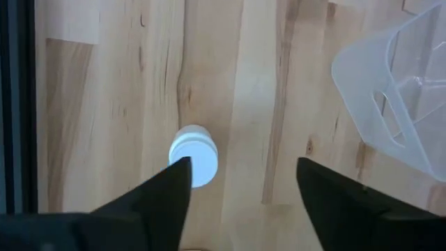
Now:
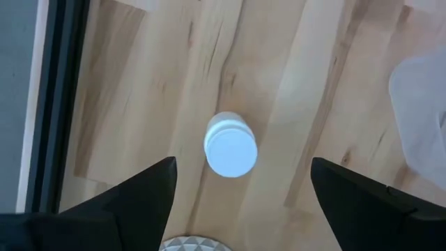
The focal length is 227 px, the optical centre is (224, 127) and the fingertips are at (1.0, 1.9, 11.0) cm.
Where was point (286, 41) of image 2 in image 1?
[232, 49]
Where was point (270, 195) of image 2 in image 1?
[247, 195]
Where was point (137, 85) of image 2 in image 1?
[98, 115]
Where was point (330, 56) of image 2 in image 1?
[275, 56]
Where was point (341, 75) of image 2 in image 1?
[288, 72]
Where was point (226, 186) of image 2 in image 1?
[201, 195]
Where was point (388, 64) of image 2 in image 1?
[327, 57]
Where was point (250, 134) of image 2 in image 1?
[209, 144]
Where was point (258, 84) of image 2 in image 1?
[214, 93]
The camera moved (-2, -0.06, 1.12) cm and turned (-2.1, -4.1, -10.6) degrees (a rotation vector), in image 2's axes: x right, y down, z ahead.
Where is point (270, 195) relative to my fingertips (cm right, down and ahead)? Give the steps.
Same point in image 1: (247, 195)
Lens distortion: small
Corrected for the turn = (247, 195) rotated by (2.1, 4.1, 10.6) degrees = (251, 191)
Shift in x = 251 - 270 = -19 px
Pixels from centre = 251 - 224 = 27 px
Depth = (focal length * move right - pixels from centre * move ahead) / shift = (227 * (-2) - 27 * 1.12) / (-19) = (-454 - 30.24) / (-19) = -484.24 / (-19) = 25.5 cm
Right of the camera = (x - centre x) * depth / focal length = (270 - 224) * 25.5 / 227 = 5.2 cm
Down from the camera = (y - centre y) * depth / focal length = (195 - 127) * 25.5 / 227 = 7.6 cm
From the fingertips = (right, down, depth) - fingertips = (5.2, 7.6, 25.5) - (1.0, 1.9, 11.0) = (4.2, 5.7, 14.5) cm
Is that point where the fingertips would close? no
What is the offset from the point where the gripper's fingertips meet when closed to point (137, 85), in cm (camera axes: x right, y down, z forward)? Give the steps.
Same point in image 1: (98, 115)
Lens distortion: small, but the shift is too small to rely on once the turn is undone
Depth by eye ≈ 21.9 cm
Right of the camera = (x - centre x) * depth / focal length = (137 - 224) * 21.9 / 227 = -8.4 cm
Down from the camera = (y - centre y) * depth / focal length = (85 - 127) * 21.9 / 227 = -4.1 cm
From the fingertips = (right, down, depth) - fingertips = (-8.4, -4.1, 21.9) - (1.0, 1.9, 11.0) = (-9.4, -6.0, 10.9) cm
Is that point where the fingertips would close? no
